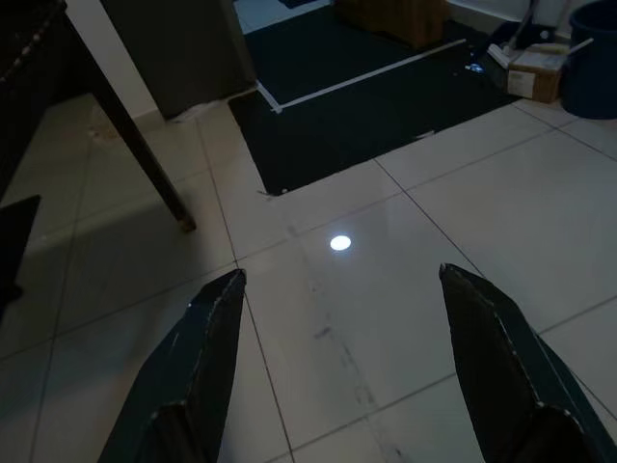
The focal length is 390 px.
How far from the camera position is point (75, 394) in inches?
34.82

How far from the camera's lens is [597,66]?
1065 mm

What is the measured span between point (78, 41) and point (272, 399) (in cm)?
84.5

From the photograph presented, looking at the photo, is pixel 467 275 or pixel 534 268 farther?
pixel 534 268

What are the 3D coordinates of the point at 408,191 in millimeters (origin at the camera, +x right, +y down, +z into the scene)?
(269, -108, 1108)

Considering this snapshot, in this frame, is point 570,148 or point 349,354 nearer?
point 349,354

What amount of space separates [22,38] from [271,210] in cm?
70.6

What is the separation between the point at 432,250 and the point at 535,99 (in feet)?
2.377

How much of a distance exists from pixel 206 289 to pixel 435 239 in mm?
930

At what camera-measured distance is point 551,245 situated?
0.873 m

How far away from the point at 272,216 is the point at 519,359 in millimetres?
1107

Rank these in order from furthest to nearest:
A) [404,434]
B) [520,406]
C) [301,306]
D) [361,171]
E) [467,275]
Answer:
[361,171], [301,306], [404,434], [467,275], [520,406]

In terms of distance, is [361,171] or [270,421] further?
[361,171]

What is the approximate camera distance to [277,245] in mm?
1080

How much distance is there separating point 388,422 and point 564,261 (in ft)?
1.671

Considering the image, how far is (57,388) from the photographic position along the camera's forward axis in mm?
907

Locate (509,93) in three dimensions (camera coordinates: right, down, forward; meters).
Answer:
(0.671, -0.465, 1.337)

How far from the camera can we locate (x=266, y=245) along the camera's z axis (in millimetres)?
1089

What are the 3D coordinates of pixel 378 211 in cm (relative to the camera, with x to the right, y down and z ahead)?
(18.0, -4.9, 108.2)

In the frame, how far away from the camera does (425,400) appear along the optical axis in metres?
0.717

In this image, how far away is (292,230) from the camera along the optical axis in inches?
43.55

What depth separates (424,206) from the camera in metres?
1.052

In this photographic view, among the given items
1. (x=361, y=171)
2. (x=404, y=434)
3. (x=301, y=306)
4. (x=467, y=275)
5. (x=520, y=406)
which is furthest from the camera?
(x=361, y=171)
